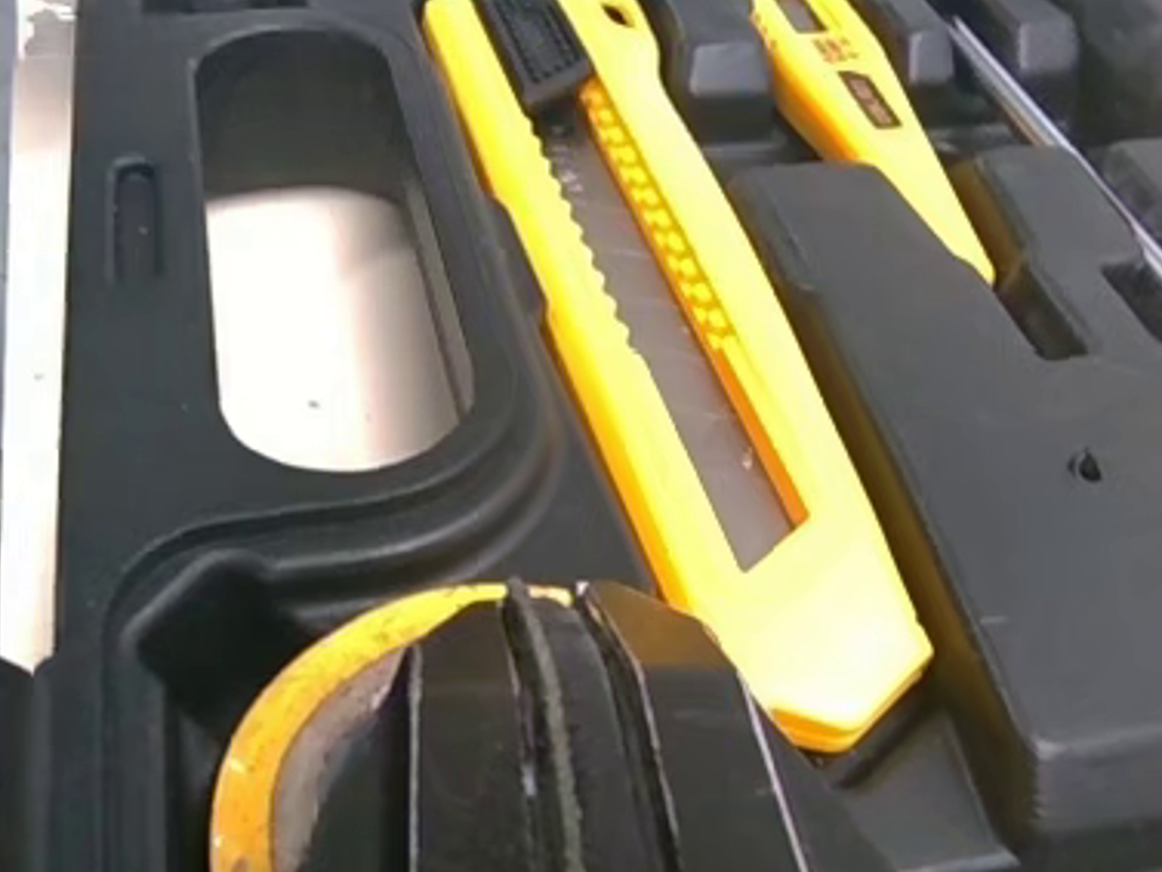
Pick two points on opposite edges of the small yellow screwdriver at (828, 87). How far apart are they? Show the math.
Real size ≈ 1.8 cm
Opposite edges: (783, 113), (885, 55)
Size in pixels = √((885 - 783)² + (113 - 55)²) = 117 px
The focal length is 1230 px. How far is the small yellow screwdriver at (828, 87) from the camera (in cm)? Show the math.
Distance from the camera = focal length × real size / size in pixels = 1230 × 1.8 / 117 = 18.9 cm
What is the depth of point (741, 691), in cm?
7.5
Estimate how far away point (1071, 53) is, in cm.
18.8
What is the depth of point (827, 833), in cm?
6.6
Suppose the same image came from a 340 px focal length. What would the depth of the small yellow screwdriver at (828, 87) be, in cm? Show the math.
Distance from the camera = focal length × real size / size in pixels = 340 × 1.8 / 117 = 5.2 cm
